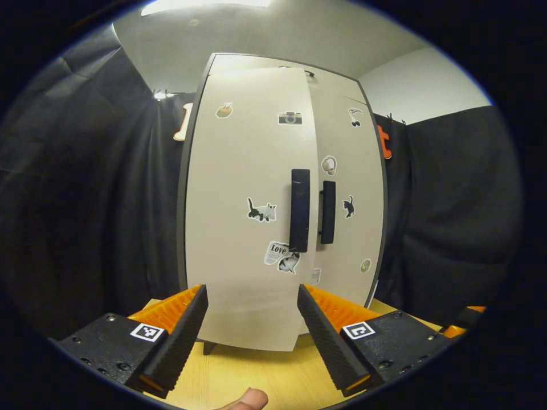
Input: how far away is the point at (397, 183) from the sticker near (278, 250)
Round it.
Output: 38in
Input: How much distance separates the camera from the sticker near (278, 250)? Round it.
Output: 11in
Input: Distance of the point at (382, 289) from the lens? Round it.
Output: 35in
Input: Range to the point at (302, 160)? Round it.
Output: 11in
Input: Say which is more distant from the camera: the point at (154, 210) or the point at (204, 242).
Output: The point at (154, 210)
